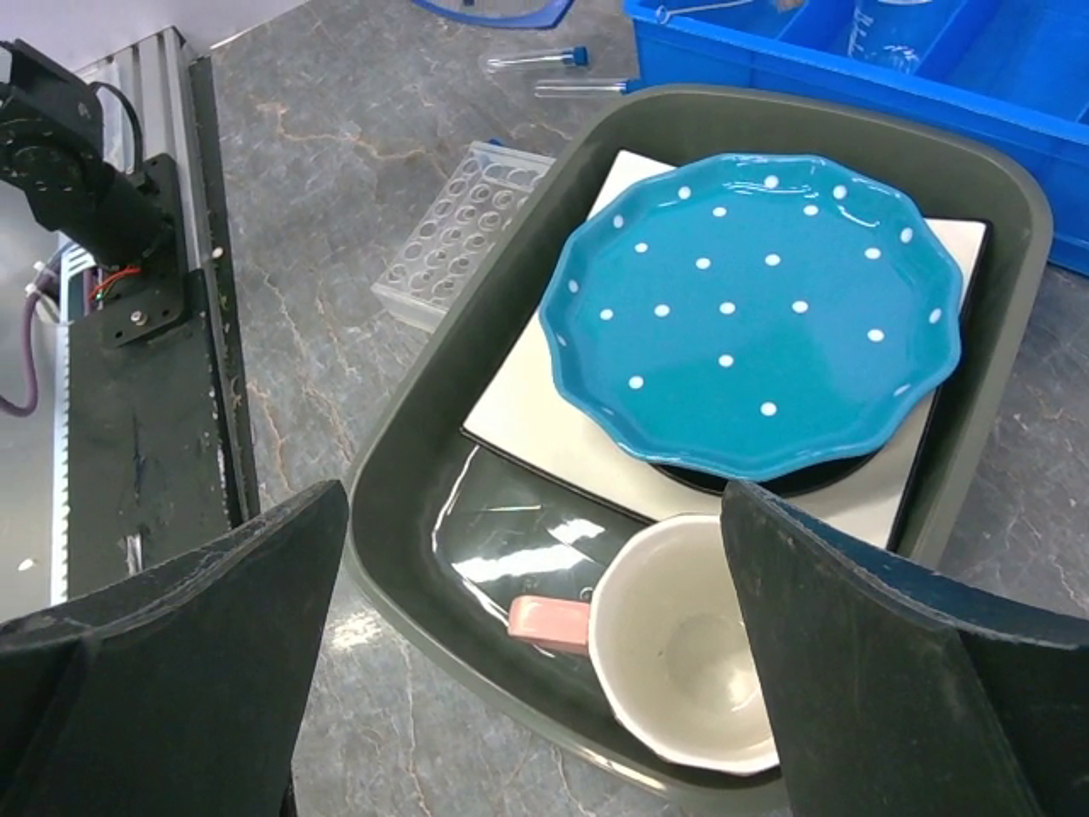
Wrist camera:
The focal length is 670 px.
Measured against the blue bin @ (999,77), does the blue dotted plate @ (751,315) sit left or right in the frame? Left
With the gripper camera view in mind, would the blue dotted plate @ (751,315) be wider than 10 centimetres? Yes
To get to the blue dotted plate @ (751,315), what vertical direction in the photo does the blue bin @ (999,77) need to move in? Down
